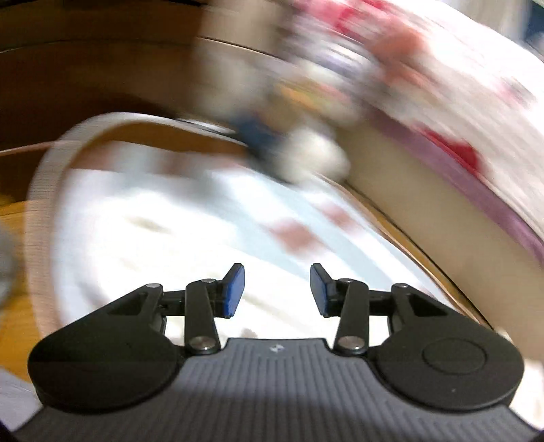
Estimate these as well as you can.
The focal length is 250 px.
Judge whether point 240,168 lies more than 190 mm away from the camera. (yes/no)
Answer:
yes
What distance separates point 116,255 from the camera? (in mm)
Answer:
Maybe 220 mm.
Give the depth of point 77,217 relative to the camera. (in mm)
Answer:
Roughly 213 mm from the viewpoint.
